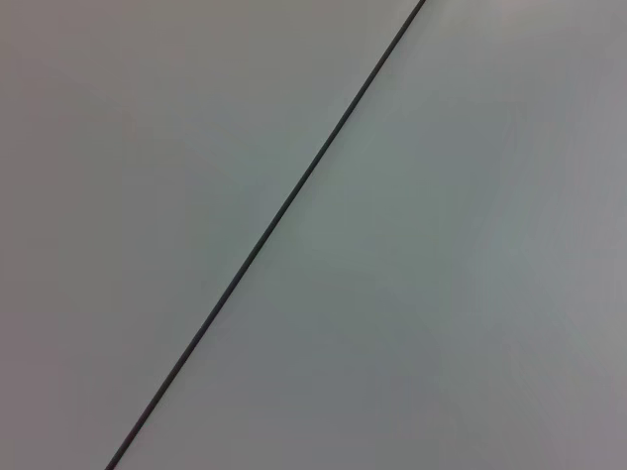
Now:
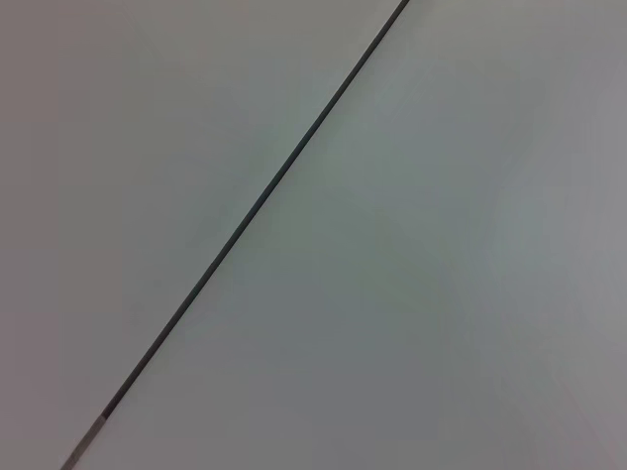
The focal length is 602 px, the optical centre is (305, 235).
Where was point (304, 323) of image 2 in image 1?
[286, 386]
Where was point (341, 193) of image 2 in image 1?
[316, 261]
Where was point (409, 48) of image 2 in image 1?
[374, 124]
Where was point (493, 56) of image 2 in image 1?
[451, 128]
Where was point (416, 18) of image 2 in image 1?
[379, 97]
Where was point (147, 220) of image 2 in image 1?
[135, 295]
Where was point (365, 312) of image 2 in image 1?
[343, 373]
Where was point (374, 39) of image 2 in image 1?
[342, 117]
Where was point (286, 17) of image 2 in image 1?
[260, 101]
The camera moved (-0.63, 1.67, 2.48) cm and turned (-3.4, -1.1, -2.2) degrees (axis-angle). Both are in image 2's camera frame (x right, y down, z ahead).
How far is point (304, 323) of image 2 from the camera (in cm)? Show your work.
In image 1: (286, 386)
Lens distortion: small
With the camera's turn undone = (286, 386) rotated by (3.4, 1.1, 2.2) degrees = (293, 348)
Parallax in y = 348 - 323 = 25 px
Pixels from centre = 348 - 235 = 113 px
Depth = (focal length * move down - pixels from centre * move ahead) / parallax = (602 * 1.67 - 113 * 2.48) / 25 = (1005.34 - 280.24) / 25 = 725.1 / 25 = 29.0 cm
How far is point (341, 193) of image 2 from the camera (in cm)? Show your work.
In image 1: (316, 261)
Lens distortion: small
With the camera's turn undone = (316, 261) rotated by (3.4, 1.1, 2.2) degrees = (327, 226)
Parallax in y = 226 - 193 = 33 px
Pixels from centre = 226 - 235 = -9 px
Depth = (focal length * move down - pixels from centre * move ahead) / parallax = (602 * 1.67 - (-9) * 2.48) / 33 = (1005.34 - (-22.32)) / 33 = 1027.66 / 33 = 31.1 cm
